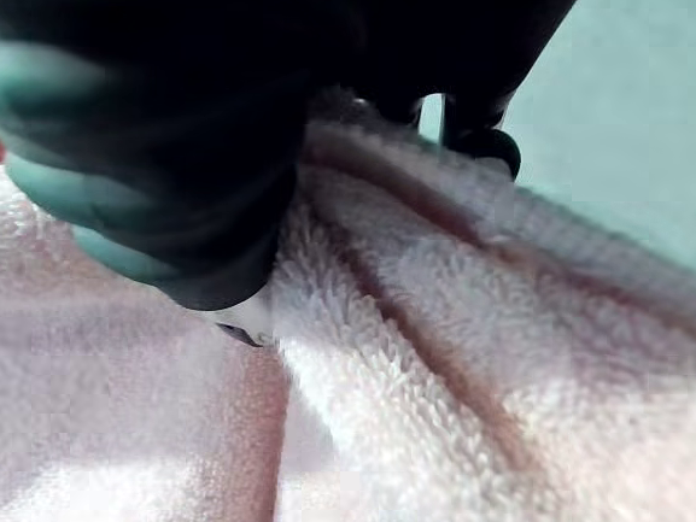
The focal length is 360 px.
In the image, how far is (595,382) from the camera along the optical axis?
9.0cm

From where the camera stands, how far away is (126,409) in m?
0.101

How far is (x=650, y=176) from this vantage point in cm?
17.3

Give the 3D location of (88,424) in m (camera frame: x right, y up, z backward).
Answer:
(-0.074, -0.047, -0.099)

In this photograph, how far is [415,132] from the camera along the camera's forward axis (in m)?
0.092

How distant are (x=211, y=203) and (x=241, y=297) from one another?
2.7 centimetres

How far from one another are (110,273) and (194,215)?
0.046 metres

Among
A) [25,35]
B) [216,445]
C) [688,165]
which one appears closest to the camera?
[25,35]

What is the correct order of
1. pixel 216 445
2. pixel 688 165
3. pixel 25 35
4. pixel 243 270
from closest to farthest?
pixel 25 35 < pixel 243 270 < pixel 216 445 < pixel 688 165

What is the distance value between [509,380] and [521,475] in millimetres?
23

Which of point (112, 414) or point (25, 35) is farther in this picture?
point (112, 414)

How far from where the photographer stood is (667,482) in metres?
0.085

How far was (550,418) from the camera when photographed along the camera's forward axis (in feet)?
0.299

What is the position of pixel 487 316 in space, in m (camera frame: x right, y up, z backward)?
(0.035, -0.014, -0.092)

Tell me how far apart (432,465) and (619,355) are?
0.172 ft

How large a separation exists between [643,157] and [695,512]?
14.9 cm

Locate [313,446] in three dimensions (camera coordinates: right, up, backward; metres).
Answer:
(-0.010, -0.054, -0.103)

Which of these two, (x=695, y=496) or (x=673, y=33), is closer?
(x=695, y=496)

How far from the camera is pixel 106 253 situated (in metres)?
0.069

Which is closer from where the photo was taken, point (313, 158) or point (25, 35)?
point (25, 35)

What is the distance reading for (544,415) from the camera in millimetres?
91

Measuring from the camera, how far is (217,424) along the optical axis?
0.102m

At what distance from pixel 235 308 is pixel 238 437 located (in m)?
0.045
